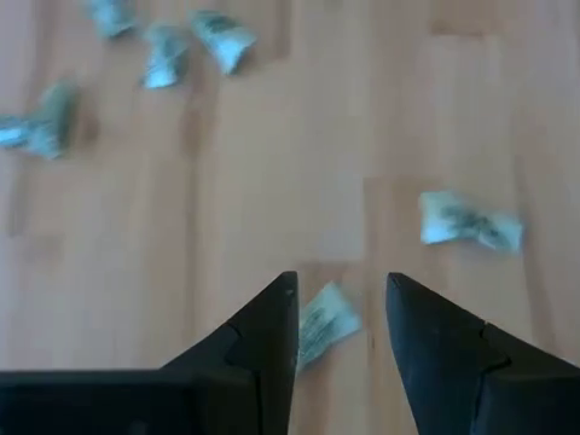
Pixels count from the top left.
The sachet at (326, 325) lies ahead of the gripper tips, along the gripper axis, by 8.4 centimeters.
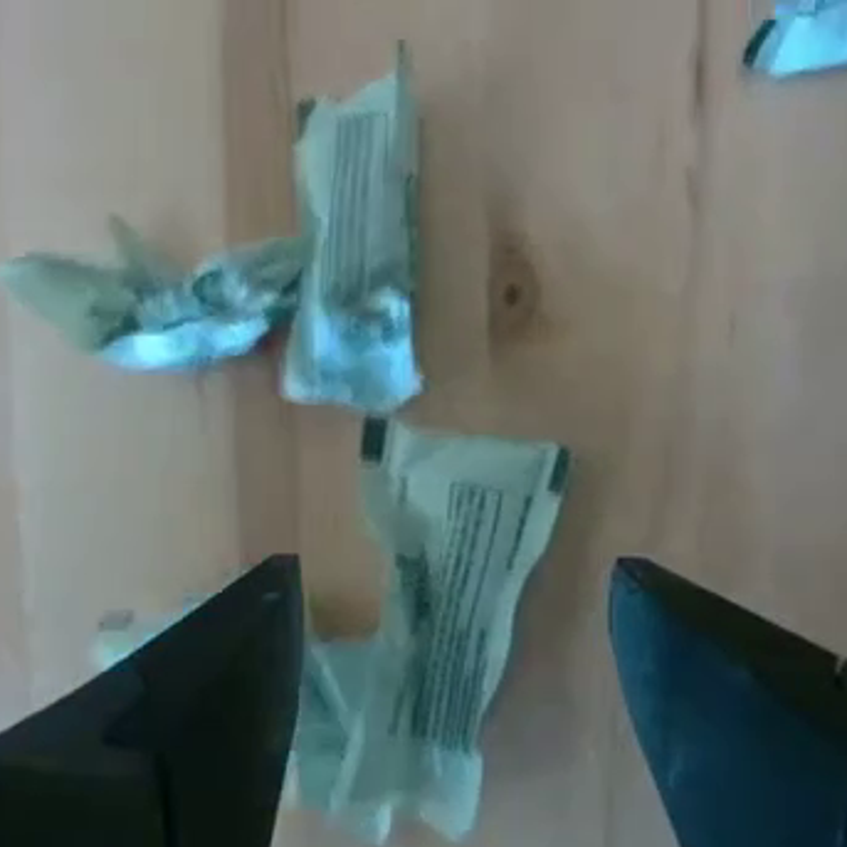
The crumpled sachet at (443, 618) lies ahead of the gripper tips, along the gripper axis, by 1.1 centimeters.
